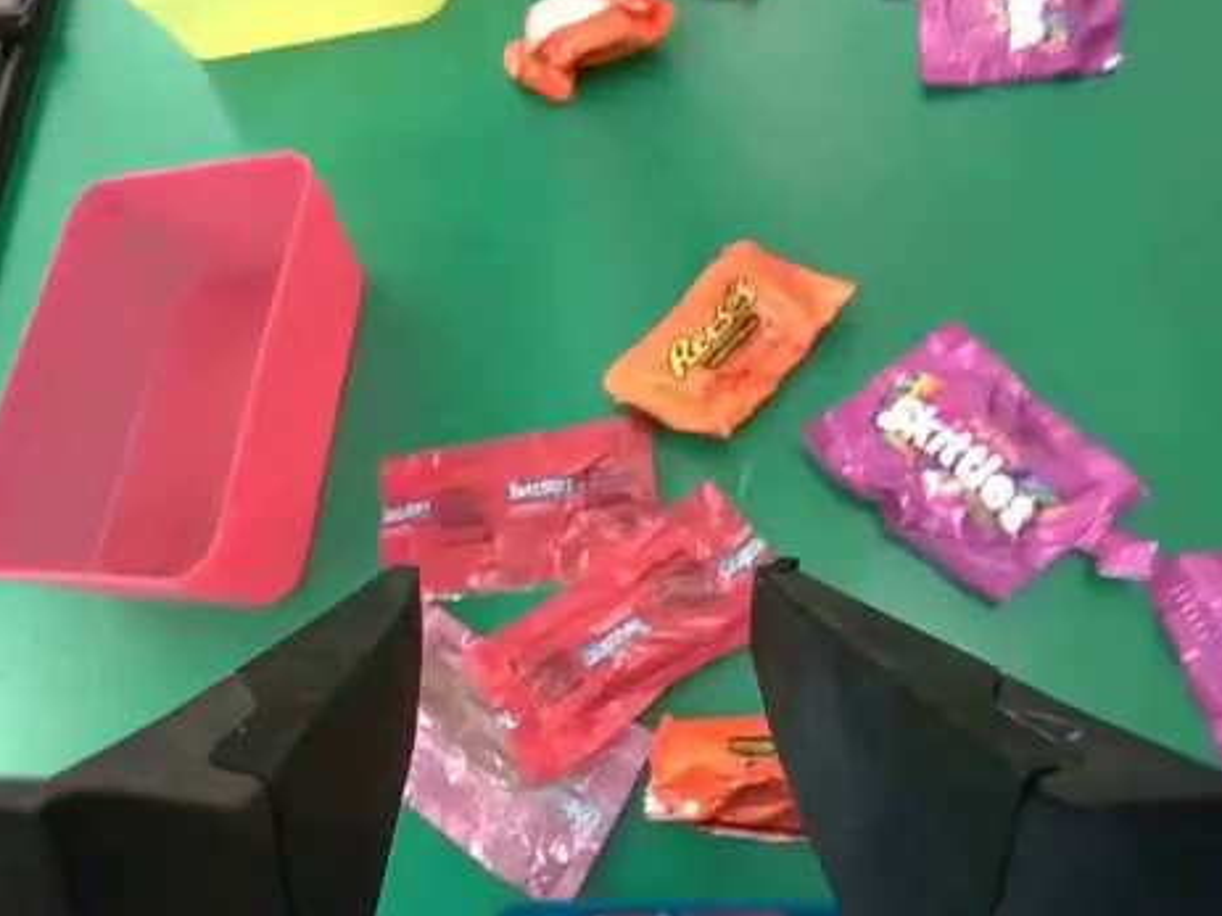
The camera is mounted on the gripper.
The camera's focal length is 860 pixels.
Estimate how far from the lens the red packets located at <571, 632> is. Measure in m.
The red packets located at <571, 632> is at a depth of 0.300 meters.
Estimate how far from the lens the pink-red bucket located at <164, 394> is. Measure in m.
The pink-red bucket located at <164, 394> is at a depth of 0.408 meters.
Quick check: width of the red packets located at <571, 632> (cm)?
Measured across, the red packets located at <571, 632> comes to 5.4 centimeters.
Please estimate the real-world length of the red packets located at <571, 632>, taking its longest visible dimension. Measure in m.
At full length, the red packets located at <571, 632> measures close to 0.107 meters.
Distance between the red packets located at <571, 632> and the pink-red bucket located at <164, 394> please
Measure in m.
The vector from the red packets located at <571, 632> to the pink-red bucket located at <164, 394> has a length of 0.234 meters.
